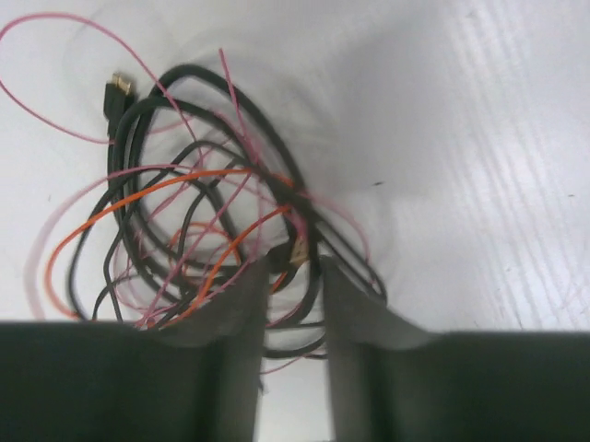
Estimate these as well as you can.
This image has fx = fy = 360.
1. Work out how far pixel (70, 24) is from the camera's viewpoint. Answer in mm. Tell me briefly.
It's about 182 millimeters away.
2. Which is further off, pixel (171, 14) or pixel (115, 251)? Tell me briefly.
Pixel (115, 251) is deeper.
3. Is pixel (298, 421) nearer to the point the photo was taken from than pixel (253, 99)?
No
